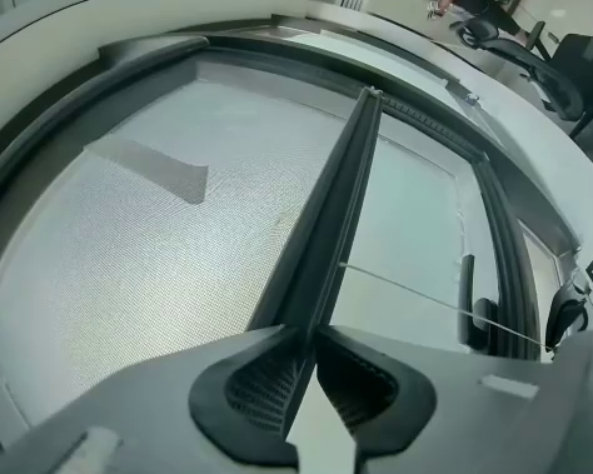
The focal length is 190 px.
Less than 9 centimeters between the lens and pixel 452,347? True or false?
False

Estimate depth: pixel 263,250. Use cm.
It's roughly 20.1 centimeters from the lens.

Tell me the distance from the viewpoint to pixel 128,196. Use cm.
The camera is 19.8 centimeters from pixel 128,196.

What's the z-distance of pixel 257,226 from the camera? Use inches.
Roughly 8.4 inches.

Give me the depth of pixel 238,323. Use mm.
Roughly 164 millimeters.

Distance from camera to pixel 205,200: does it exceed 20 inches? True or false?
False

